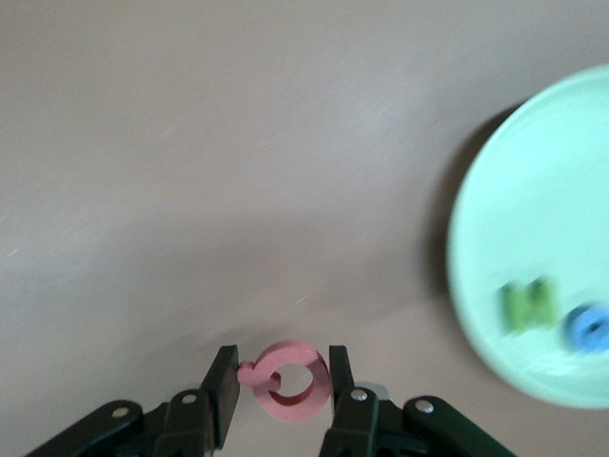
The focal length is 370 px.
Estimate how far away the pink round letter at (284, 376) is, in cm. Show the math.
Actual size ~ 3.3 cm
Opposite edges: (267, 347), (308, 417)
Apparent size = sqrt((308 - 267)**2 + (417 - 347)**2) = 81 px
Depth = focal length * actual size / apparent size = 370 * 3.3 / 81 = 15.1 cm
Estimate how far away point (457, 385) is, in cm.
24.2
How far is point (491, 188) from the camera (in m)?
0.225
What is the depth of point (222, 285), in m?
0.226
